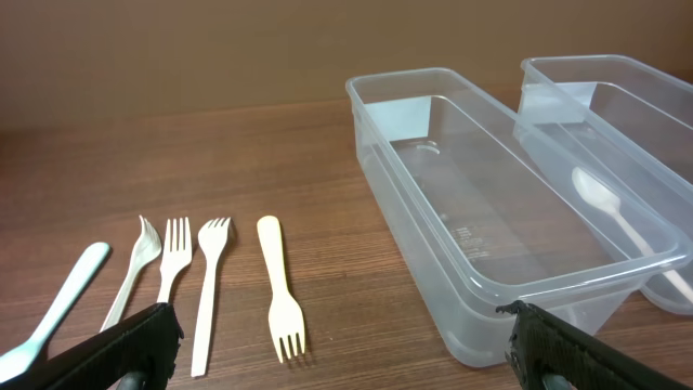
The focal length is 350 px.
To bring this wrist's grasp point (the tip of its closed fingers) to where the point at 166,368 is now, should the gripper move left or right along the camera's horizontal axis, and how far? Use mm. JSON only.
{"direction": "left", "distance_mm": 45}

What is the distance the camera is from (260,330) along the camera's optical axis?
26.6cm

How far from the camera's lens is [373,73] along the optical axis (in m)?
0.585

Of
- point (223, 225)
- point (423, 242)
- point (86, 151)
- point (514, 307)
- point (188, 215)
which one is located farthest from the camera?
point (86, 151)

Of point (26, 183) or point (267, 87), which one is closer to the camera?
point (26, 183)

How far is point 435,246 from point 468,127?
22.1 cm

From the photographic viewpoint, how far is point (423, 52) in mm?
574

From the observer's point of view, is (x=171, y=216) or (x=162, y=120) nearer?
(x=171, y=216)

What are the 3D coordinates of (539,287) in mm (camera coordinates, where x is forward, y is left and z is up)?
(175, -97, -46)

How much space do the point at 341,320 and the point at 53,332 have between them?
0.225 meters

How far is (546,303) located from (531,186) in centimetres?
15.9

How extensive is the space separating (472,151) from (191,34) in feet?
1.406

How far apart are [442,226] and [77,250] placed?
349 millimetres

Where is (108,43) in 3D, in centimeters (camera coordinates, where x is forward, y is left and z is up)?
(50.3, 34.4, 22.0)

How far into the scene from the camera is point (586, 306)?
202 millimetres

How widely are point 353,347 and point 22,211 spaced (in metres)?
0.408

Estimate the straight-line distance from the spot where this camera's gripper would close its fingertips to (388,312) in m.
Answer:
0.191

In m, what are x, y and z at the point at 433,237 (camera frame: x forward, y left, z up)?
(0.209, -0.052, -0.025)

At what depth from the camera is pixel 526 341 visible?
0.290 ft

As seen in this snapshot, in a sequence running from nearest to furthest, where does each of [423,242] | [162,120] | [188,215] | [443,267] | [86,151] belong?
[443,267], [423,242], [188,215], [86,151], [162,120]

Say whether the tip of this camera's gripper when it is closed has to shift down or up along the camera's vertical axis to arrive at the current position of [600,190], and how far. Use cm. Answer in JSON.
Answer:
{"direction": "up", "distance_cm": 3.8}

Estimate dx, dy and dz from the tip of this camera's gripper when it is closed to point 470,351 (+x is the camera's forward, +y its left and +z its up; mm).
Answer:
(131, -81, -67)

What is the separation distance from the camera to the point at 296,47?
541mm

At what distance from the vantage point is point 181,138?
1.691ft

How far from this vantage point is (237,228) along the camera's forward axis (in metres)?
0.357

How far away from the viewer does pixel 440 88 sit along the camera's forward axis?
1.374ft

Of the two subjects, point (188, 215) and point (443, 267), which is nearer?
point (443, 267)
